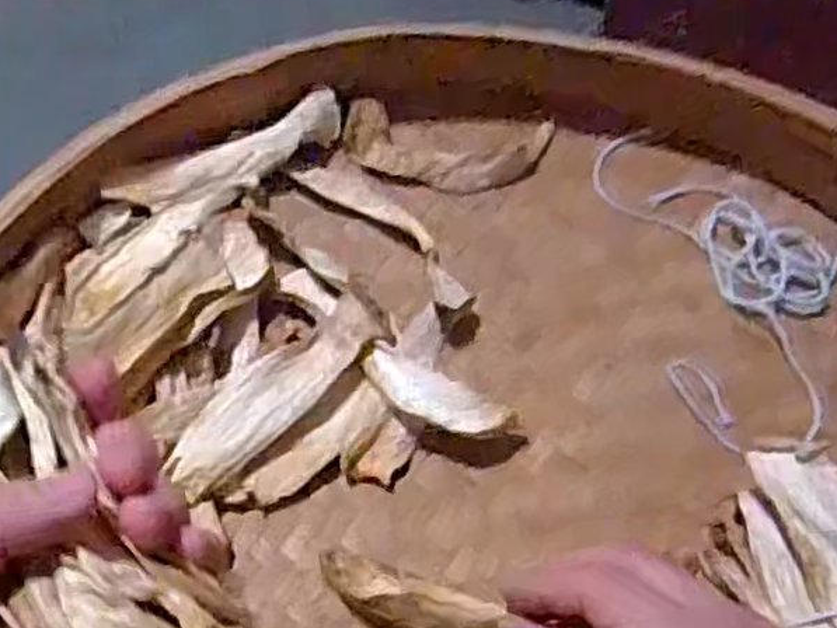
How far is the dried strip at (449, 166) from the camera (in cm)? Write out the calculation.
Endpoints: (341, 136), (539, 161)
Real span: about 9.9 cm
Span in the image = sqrt((539 - 341)^2 + (161 - 136)^2) = 200 px
Focal length: about 950 px
Depth = focal length * real span / span in the image = 950 * 9.9 / 200 = 47.0 cm
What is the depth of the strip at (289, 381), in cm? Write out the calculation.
Endpoints: (174, 484), (370, 300)
Real span: about 11.4 cm
Span in the image = sqrt((370 - 174)^2 + (484 - 300)^2) = 269 px
Depth = focal length * real span / span in the image = 950 * 11.4 / 269 = 40.3 cm
